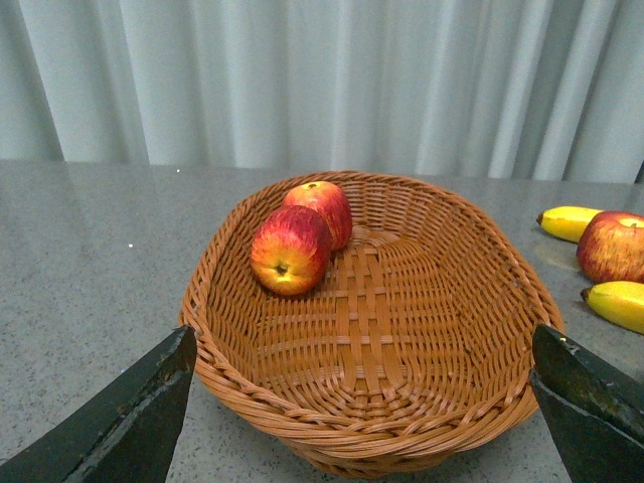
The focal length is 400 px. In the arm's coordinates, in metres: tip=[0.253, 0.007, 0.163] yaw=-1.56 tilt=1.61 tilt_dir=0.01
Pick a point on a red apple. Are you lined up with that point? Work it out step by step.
Red apple: at (325, 196)
Spot straight below the gripper: below the image
Offset right in the image ≈ -0.003 m
Offset up in the image ≈ 0.270 m
Image right, in the arm's axes = (cos(yaw), sin(yaw)) = (cos(-1.56), sin(-1.56)) = (0.011, -1.000)
Image up, in the arm's axes = (-sin(yaw), cos(yaw)) = (1.000, 0.011)
Move = offset right · image right + offset up · image up = -0.003 · (0.011, -1.000) + 0.270 · (1.000, 0.011) = (0.270, 0.006) m
Goal = tip + move = (0.253, 0.007) + (0.270, 0.006) = (0.523, 0.013) m
Distance to move = √(0.270² + 0.006²) = 0.270 m
Lined up (within 0.02 m)? 0.270 ≥ 0.02, so no
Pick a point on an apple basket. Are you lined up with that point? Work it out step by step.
Apple basket: at (389, 369)
Spot straight below the gripper: below the image
Offset right in the image ≈ 0.041 m
Offset up in the image ≈ 0.126 m
Image right, in the arm's axes = (cos(yaw), sin(yaw)) = (cos(-1.56), sin(-1.56)) = (0.011, -1.000)
Image up, in the arm's axes = (-sin(yaw), cos(yaw)) = (1.000, 0.011)
Move = offset right · image right + offset up · image up = 0.041 · (0.011, -1.000) + 0.126 · (1.000, 0.011) = (0.126, -0.040) m
Goal = tip + move = (0.253, 0.007) + (0.126, -0.040) = (0.379, -0.033) m
Distance to move = √(0.126² + (-0.040)²) = 0.132 m
Lined up (within 0.02 m)? 0.132 ≥ 0.02, so no
